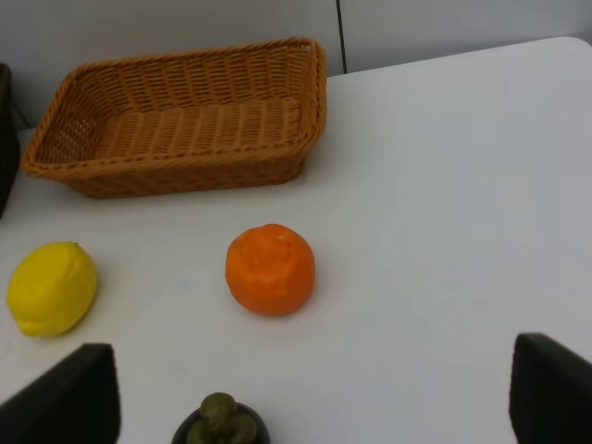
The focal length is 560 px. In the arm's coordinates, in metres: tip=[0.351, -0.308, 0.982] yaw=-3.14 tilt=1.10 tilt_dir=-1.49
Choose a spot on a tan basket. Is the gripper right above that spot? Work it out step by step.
Tan basket: at (177, 170)
Spot straight below the gripper: below the image
Gap right in the image ≈ -0.142 m
Gap up in the image ≈ 0.305 m
Image right, in the arm's axes = (cos(yaw), sin(yaw)) = (cos(-3.14), sin(-3.14)) = (-1.000, -0.002)
Image up, in the arm's axes = (-sin(yaw), cos(yaw)) = (0.002, -1.000)
Move = gap right * image right + gap up * image up = -0.142 * (-1.000, -0.002) + 0.305 * (0.002, -1.000) = (0.143, -0.305) m
Target = tip + move = (0.351, -0.308) + (0.143, -0.305) = (0.494, -0.613) m
Length of the move = sqrt(0.143^2 + (-0.305)^2) = 0.337 m
Lined up (within 0.02 m)? 0.337 >= 0.02, so no
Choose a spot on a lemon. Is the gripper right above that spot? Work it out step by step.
Lemon: at (52, 288)
Spot straight below the gripper: below the image
Gap right in the image ≈ -0.228 m
Gap up in the image ≈ 0.192 m
Image right, in the arm's axes = (cos(yaw), sin(yaw)) = (cos(-3.14), sin(-3.14)) = (-1.000, -0.002)
Image up, in the arm's axes = (-sin(yaw), cos(yaw)) = (0.002, -1.000)
Move = gap right * image right + gap up * image up = -0.228 * (-1.000, -0.002) + 0.192 * (0.002, -1.000) = (0.228, -0.192) m
Target = tip + move = (0.351, -0.308) + (0.228, -0.192) = (0.579, -0.500) m
Length of the move = sqrt(0.228^2 + (-0.192)^2) = 0.298 m
Lined up (within 0.02 m)? 0.298 >= 0.02, so no
